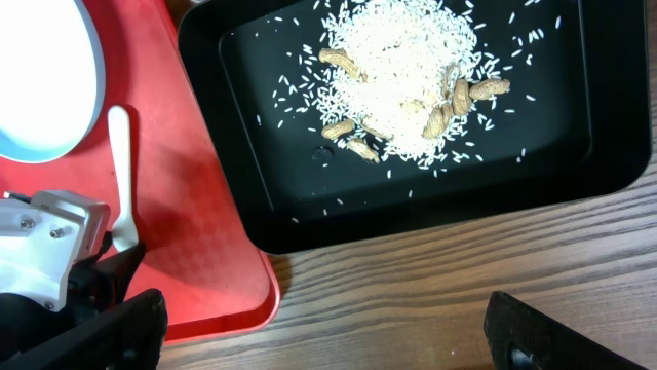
In camera coordinates, the shallow black tray at pixel (575, 154) has a depth of 23.5 centimeters.
The spot at (77, 70) has a depth from the camera of 29.0 centimeters.
Looking through the camera, the spot at (497, 140) is about 24.2 centimeters away.
The camera is separated from the spot at (615, 348) by 27.1 centimeters.
Along the camera's viewing axis, the spot at (131, 212) is 32.0 centimeters out.
The spot at (330, 342) lies at roughly 32.3 centimeters from the camera.
The spot at (322, 250) appears at a camera distance of 29.5 centimeters.
